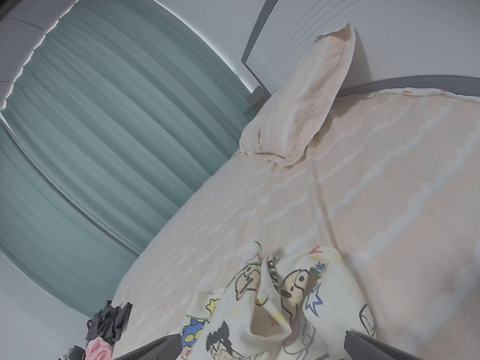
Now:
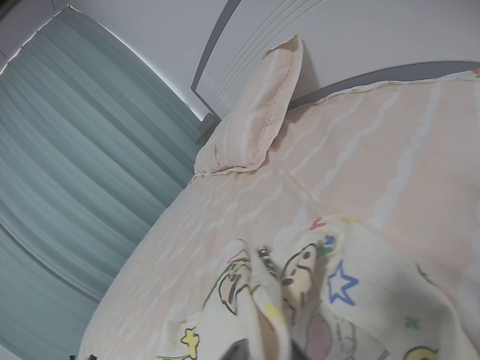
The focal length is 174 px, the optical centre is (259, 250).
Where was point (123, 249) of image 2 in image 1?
[166, 211]
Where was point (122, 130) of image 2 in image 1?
[171, 98]
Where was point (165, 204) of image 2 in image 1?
[209, 172]
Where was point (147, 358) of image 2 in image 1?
[178, 314]
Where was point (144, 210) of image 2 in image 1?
[189, 175]
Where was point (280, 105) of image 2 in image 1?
[326, 98]
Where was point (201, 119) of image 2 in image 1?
[250, 91]
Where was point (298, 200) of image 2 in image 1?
[316, 214]
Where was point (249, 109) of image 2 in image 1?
[294, 100]
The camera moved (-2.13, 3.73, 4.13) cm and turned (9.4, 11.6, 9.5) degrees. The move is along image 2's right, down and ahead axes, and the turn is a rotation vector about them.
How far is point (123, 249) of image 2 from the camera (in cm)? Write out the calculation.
Match in image 1: (166, 211)
Lens distortion: too large to triangulate
Depth ≈ 120.9 cm
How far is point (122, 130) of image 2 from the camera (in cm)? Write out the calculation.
Match in image 1: (171, 98)
Lens distortion: too large to triangulate
Depth ≈ 93.1 cm
